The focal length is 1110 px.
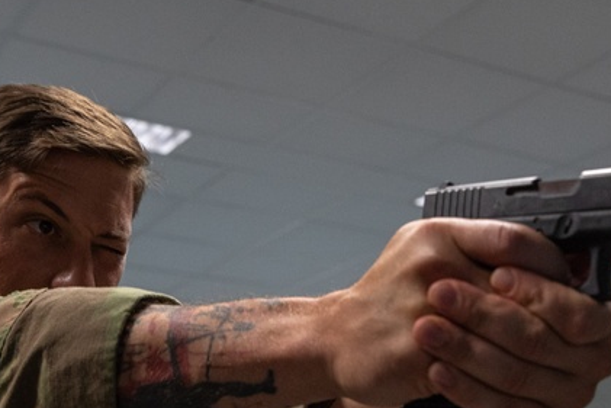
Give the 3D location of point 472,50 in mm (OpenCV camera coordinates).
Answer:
(613, -563, 4148)

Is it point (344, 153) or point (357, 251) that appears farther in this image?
point (357, 251)

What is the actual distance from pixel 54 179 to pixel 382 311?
0.57 metres

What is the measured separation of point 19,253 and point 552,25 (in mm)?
3157

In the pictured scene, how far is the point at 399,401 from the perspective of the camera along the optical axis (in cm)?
66

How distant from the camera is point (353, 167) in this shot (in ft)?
17.4

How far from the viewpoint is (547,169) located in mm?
5353

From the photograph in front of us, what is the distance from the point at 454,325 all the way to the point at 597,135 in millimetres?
4497

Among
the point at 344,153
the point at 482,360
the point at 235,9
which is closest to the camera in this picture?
the point at 482,360

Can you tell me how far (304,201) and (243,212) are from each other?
37 cm

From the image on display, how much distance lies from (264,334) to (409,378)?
0.10m

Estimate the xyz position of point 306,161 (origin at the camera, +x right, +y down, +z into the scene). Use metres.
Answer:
(0.01, -0.19, 5.24)

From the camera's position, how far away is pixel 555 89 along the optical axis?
4.48 m

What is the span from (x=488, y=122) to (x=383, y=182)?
792 mm

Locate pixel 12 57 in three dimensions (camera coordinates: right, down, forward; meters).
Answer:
(-1.11, -0.55, 4.21)

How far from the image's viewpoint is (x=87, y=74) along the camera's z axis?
438 cm

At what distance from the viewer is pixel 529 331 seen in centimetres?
62

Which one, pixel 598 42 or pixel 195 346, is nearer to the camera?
pixel 195 346

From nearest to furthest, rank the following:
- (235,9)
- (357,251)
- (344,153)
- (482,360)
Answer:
1. (482,360)
2. (235,9)
3. (344,153)
4. (357,251)

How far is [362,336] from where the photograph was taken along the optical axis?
65 cm

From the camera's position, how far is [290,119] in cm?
478

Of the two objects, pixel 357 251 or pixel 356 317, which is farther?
pixel 357 251

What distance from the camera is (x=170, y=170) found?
534 cm
